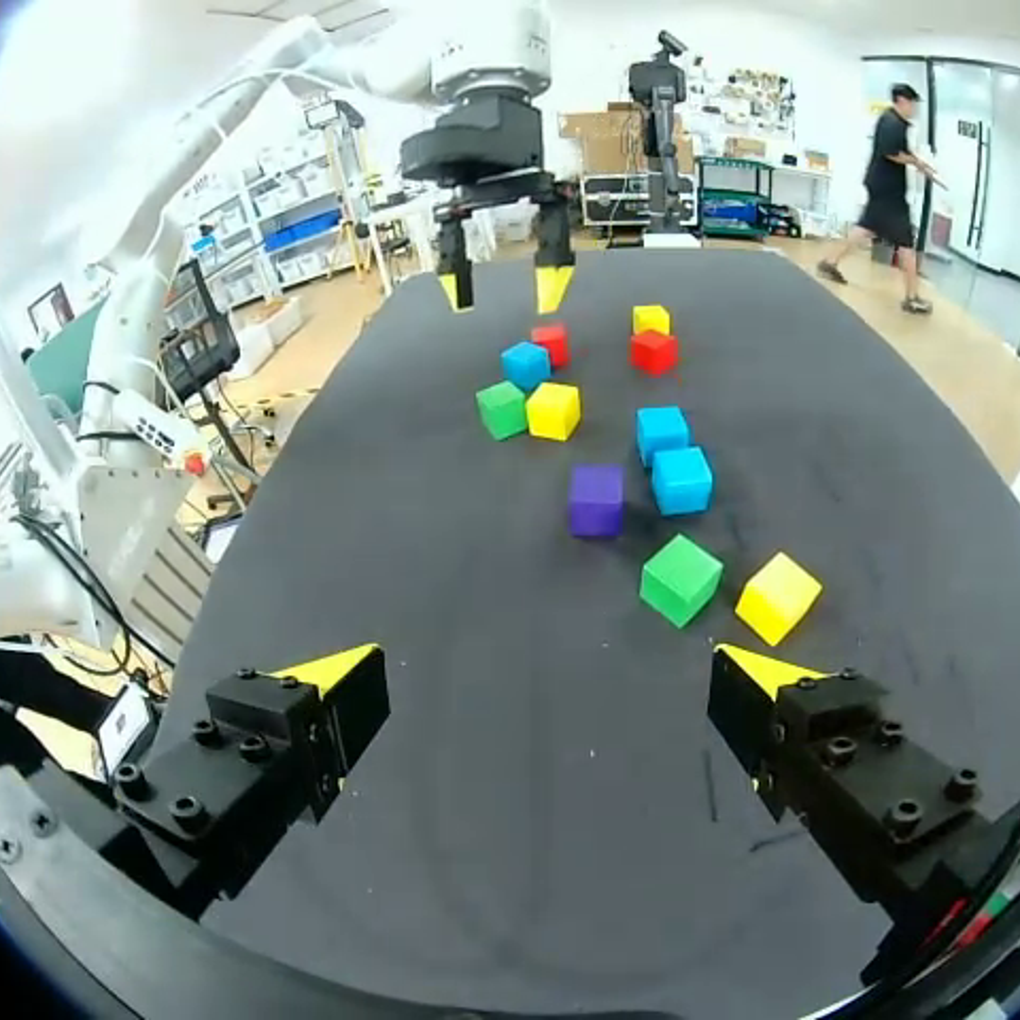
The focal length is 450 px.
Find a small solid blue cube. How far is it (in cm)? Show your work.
Pixel: (681, 479)
Edge pixels: (677, 449), (687, 514)
Span in pixels = sqrt((687 - 677)**2 + (514 - 449)**2) = 66 px
Real span ~ 4.1 cm
Distance from the camera = focal length * real span / span in pixels = 450 * 4.1 / 66 = 28.0 cm
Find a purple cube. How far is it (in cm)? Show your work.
Pixel: (596, 487)
Edge pixels: (596, 466), (596, 536)
Span in pixels = 536 - 466 = 70 px
Real span ~ 4.2 cm
Distance from the camera = focal length * real span / span in pixels = 450 * 4.2 / 70 = 27.0 cm
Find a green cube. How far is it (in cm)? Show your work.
Pixel: (681, 579)
Edge pixels: (655, 609), (702, 551)
Span in pixels = sqrt((702 - 655)**2 + (609 - 551)**2) = 75 px
Real span ~ 3.8 cm
Distance from the camera = focal length * real span / span in pixels = 450 * 3.8 / 75 = 22.8 cm
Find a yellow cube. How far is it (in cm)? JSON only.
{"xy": [778, 596], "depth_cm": 19.6}
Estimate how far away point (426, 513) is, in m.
0.30
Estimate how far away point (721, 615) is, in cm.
22.5
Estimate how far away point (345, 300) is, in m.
2.94
